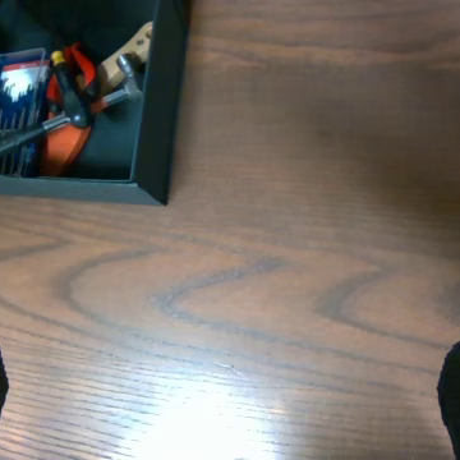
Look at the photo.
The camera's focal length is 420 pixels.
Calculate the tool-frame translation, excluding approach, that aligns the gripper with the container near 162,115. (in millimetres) Shift it 33 millimeters to the left and 13 millimeters up.
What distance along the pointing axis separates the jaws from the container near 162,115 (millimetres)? 284 millimeters in the pointing direction.
